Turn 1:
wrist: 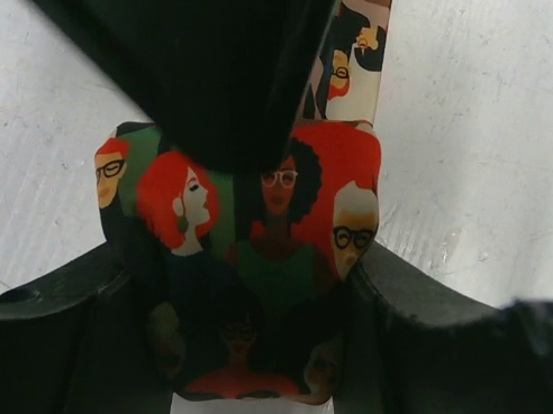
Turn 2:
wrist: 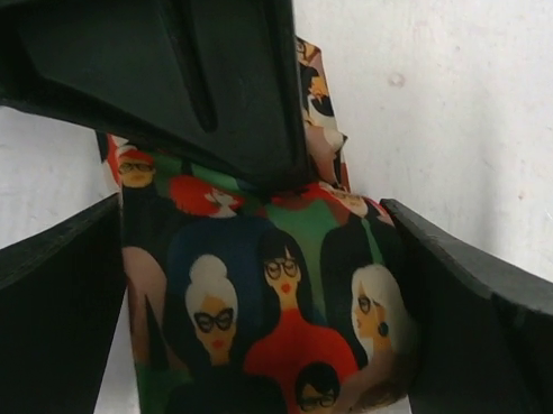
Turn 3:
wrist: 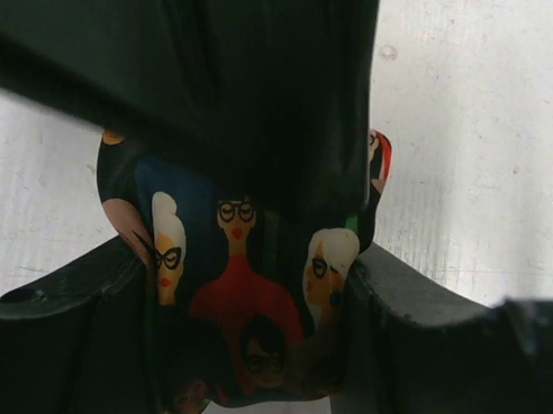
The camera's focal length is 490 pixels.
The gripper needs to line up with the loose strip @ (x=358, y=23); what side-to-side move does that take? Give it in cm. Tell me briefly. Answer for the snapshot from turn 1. 3.3 cm to the right to line up with the loose strip @ (x=358, y=23).
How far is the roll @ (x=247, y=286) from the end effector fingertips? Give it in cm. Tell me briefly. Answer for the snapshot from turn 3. 5.9 cm.
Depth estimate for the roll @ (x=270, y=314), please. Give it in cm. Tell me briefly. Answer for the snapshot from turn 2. Close to 9.4 cm.
